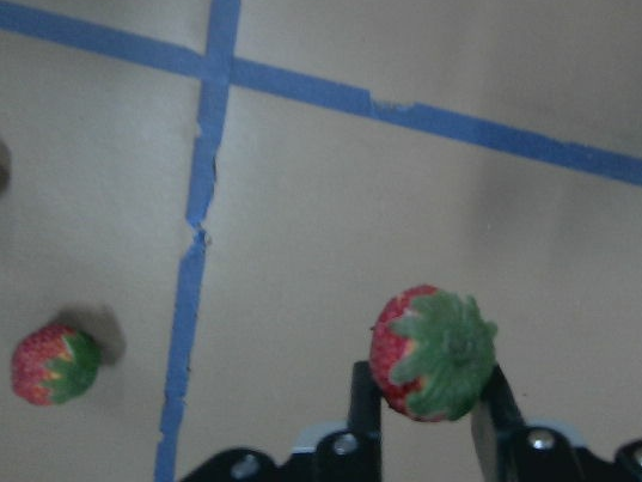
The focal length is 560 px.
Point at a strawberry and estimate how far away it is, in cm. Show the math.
Pixel: (432, 353)
Edges: (413, 419), (448, 292)
Size in the image = √((448 - 413)² + (419 - 292)²) = 132 px
Real size ≈ 3.5 cm
Distance from the camera = focal length · real size / size in the image = 560 · 3.5 / 132 = 14.8 cm
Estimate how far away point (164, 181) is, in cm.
21.0
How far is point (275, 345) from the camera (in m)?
0.236
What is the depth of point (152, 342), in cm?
23.7
